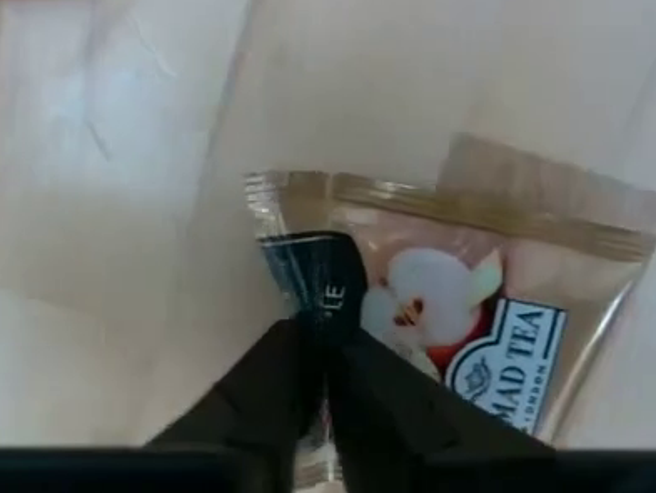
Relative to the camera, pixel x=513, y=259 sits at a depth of 10.8 cm.
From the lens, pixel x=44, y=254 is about 10.1 cm away.
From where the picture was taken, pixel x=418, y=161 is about 10.4 cm away.
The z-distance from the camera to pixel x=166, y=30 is 9.4 cm.
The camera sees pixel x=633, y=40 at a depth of 10.3 cm.
